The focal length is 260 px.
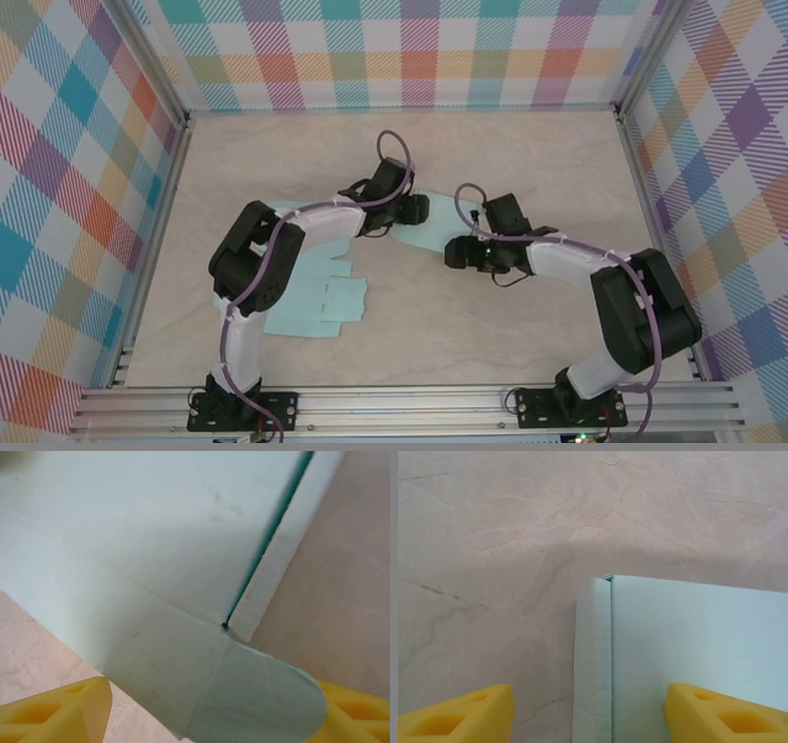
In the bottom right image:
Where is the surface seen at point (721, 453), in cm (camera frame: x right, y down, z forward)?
(9.3, -10.4, 19.1)

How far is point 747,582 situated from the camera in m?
0.17

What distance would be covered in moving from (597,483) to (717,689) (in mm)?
125

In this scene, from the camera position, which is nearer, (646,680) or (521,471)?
(646,680)

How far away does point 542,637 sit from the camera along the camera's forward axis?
0.415ft

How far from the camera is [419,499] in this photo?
126mm

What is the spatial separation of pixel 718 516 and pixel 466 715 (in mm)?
179

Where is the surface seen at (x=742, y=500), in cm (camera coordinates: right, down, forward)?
(10.4, -6.7, 18.5)

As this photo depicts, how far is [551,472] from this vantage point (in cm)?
14.9

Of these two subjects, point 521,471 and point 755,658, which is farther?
point 521,471

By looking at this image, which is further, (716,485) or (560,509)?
(716,485)

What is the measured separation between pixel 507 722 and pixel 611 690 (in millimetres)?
37

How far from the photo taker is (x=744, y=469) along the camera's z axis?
19.3 centimetres

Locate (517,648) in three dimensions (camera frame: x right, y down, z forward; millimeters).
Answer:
(-36, 24, 122)

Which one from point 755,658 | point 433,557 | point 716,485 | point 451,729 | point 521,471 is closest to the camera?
point 451,729

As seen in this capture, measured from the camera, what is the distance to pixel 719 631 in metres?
0.10

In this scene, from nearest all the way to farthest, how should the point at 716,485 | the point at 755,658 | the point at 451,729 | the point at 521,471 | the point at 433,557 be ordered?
1. the point at 451,729
2. the point at 755,658
3. the point at 433,557
4. the point at 521,471
5. the point at 716,485

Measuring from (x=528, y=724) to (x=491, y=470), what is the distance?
0.426 ft

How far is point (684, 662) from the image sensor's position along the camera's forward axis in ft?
0.31

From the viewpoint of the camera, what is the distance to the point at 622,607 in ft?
0.31

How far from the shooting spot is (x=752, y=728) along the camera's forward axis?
0.07m

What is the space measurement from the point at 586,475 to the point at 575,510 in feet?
0.08

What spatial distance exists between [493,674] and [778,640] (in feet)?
0.40
